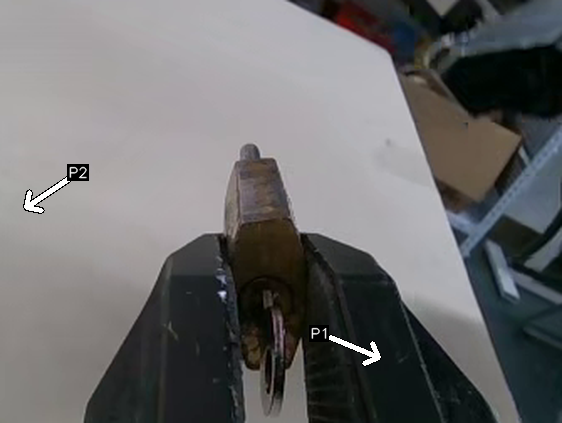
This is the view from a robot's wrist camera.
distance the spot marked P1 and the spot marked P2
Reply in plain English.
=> About 0.227 m.
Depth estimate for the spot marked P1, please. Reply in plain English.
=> Close to 0.069 m.
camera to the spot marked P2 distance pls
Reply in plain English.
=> Close to 0.264 m.
